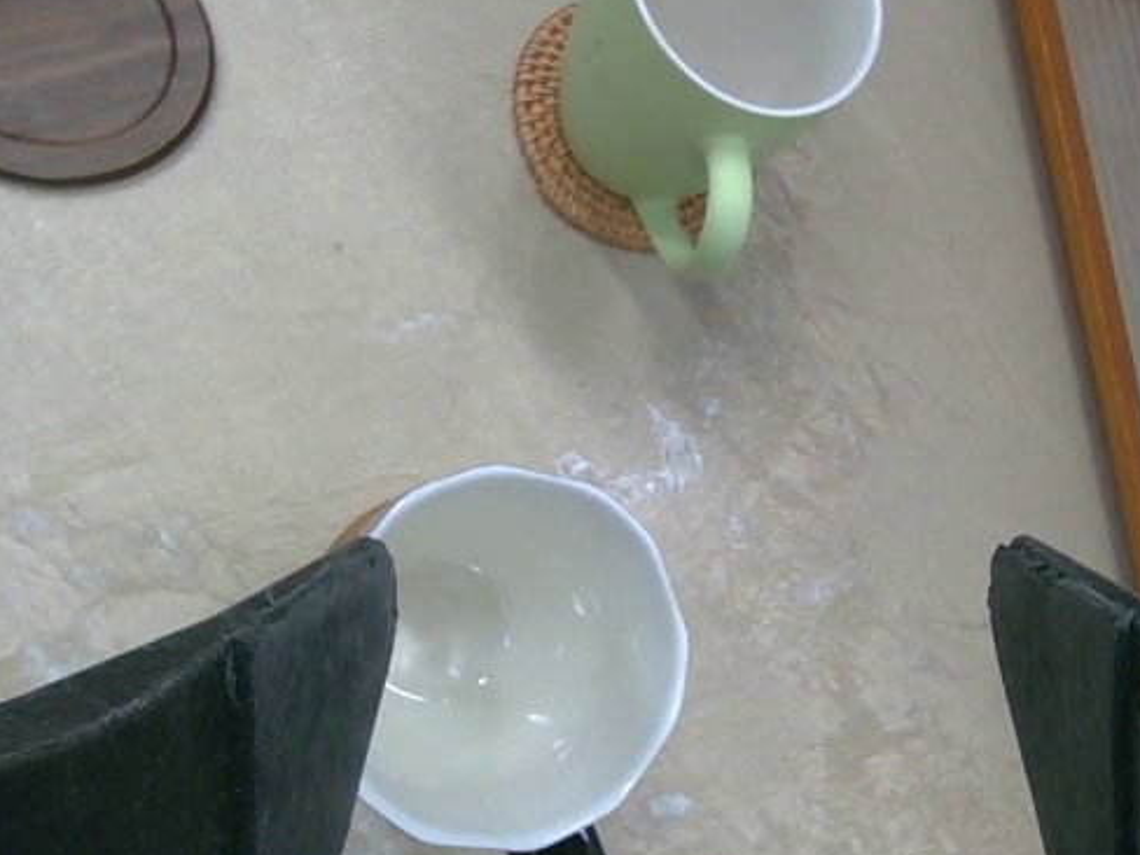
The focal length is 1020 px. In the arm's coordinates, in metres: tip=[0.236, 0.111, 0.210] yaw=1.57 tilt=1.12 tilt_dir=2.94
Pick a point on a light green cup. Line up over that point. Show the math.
Light green cup: at (730, 15)
Going straight down, the gripper lands at: (469, 602)
Offset right in the picture ~ 0.067 m
Offset up in the picture ~ 0.190 m
Picture right, in the arm's axes = (cos(yaw), sin(yaw)) = (cos(1.57), sin(1.57)) = (0.001, 1.000)
Picture up, in the arm's axes = (-sin(yaw), cos(yaw)) = (-1.000, 0.001)
Move = offset right * picture right + offset up * picture up = 0.067 * (0.001, 1.000) + 0.190 * (-1.000, 0.001) = (-0.190, 0.067) m
Goal = tip + move = (0.236, 0.111) + (-0.190, 0.067) = (0.046, 0.178) m
Distance to move = sqrt((-0.190)**2 + 0.067**2) = 0.201 m
Lined up already (within 0.02 m)? 0.201 >= 0.02, so no
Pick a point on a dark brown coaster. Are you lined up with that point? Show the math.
Dark brown coaster: at (40, 52)
Going straight down, the gripper lands at: (469, 602)
Offset right in the picture ~ -0.134 m
Offset up in the picture ~ 0.161 m
Picture right, in the arm's axes = (cos(yaw), sin(yaw)) = (cos(1.57), sin(1.57)) = (0.001, 1.000)
Picture up, in the arm's axes = (-sin(yaw), cos(yaw)) = (-1.000, 0.001)
Move = offset right * picture right + offset up * picture up = -0.134 * (0.001, 1.000) + 0.161 * (-1.000, 0.001) = (-0.161, -0.134) m
Goal = tip + move = (0.236, 0.111) + (-0.161, -0.134) = (0.075, -0.023) m
Distance to move = sqrt((-0.161)**2 + (-0.134)**2) = 0.209 m
Lined up (within 0.02 m)? 0.209 >= 0.02, so no
